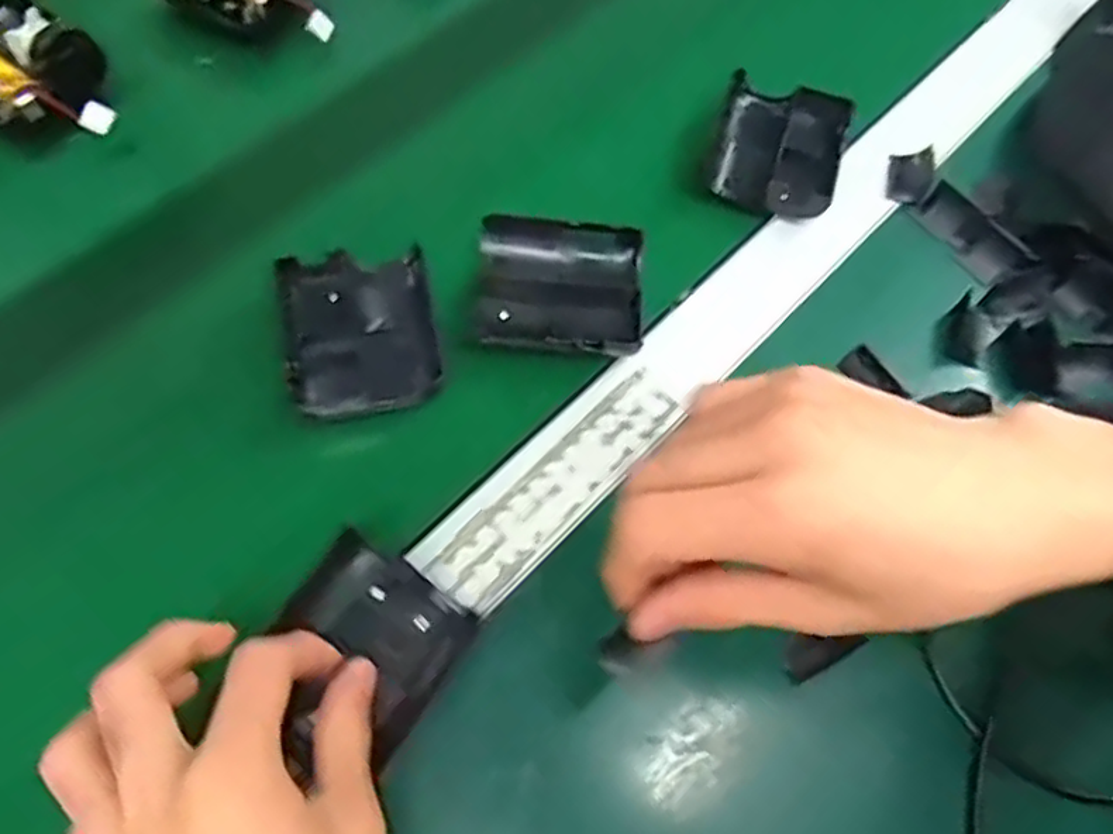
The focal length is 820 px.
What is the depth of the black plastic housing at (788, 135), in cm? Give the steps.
Edge pixels: (801, 87), (767, 216)
Actual span: about 7.2 cm
Span in the image = sqrt((801 - 767)^2 + (216 - 87)^2) = 133 px
Distance from the camera = focal length * actual span / span in the image = 820 * 7.2 / 133 = 44.4 cm
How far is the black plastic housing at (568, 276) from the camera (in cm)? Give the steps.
Edge pixels: (473, 298), (642, 297)
Actual span: about 8.0 cm
Span in the image = sqrt((642 - 473)^2 + (298 - 297)^2) = 169 px
Distance from the camera = focal length * actual span / span in the image = 820 * 8.0 / 169 = 38.8 cm
